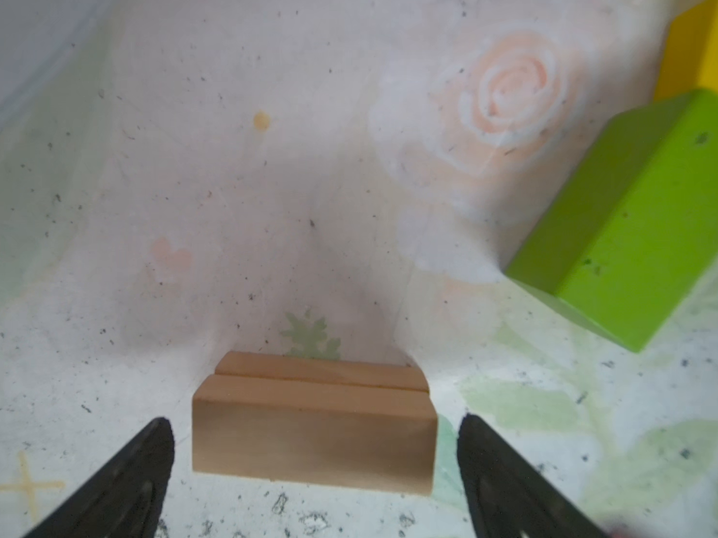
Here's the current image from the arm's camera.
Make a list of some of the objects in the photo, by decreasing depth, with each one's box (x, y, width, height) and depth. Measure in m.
- brown block: [215, 351, 213, 42]; 0.121 m
- brown block: [192, 354, 245, 140]; 0.096 m

